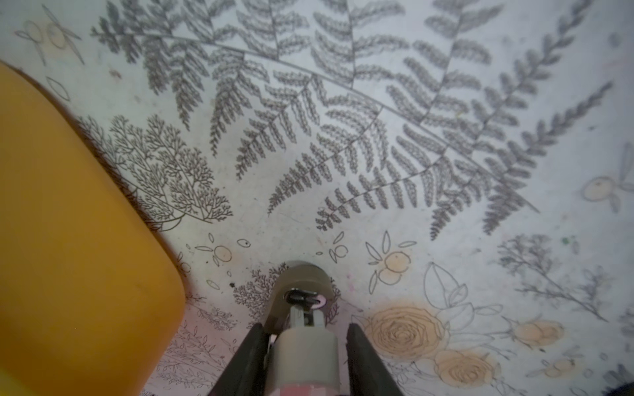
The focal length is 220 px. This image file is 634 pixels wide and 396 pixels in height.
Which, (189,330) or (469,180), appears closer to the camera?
(469,180)

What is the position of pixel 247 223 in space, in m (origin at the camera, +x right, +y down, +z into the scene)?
(-0.027, 0.007, 0.099)

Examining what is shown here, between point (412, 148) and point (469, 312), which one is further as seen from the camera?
point (469, 312)

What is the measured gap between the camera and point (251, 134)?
8.2cm

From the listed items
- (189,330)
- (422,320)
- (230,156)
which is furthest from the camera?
(189,330)

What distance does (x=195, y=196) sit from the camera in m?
0.097

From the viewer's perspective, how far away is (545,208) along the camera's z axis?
7.7 cm

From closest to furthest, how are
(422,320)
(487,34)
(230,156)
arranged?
(487,34), (230,156), (422,320)

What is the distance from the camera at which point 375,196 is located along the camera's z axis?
0.085 meters

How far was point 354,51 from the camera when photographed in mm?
67

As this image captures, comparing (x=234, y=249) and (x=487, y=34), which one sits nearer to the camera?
(x=487, y=34)

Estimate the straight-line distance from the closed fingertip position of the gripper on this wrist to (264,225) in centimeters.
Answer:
4.7

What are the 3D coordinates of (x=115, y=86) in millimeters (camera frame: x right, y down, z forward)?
(-72, -42, 82)

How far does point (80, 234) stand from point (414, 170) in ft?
0.384

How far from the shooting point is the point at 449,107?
6.9cm

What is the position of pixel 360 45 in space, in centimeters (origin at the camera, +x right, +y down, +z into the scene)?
(1.6, -4.5, 6.6)

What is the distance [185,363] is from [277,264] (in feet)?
0.394

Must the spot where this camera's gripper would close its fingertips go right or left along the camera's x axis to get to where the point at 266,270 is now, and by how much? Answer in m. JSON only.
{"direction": "left", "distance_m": 0.019}

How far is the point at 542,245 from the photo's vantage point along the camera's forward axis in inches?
3.26

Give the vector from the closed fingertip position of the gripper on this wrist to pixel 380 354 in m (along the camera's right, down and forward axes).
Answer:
(0.041, 0.026, 0.029)

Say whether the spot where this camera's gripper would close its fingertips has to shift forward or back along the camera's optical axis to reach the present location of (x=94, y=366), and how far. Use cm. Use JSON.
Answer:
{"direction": "back", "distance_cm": 2.7}

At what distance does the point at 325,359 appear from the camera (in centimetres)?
7.7

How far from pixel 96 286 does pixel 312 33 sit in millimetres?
103

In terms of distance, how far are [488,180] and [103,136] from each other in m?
0.149

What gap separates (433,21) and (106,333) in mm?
133

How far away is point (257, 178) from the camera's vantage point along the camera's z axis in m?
0.089

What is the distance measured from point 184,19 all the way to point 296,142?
0.049m
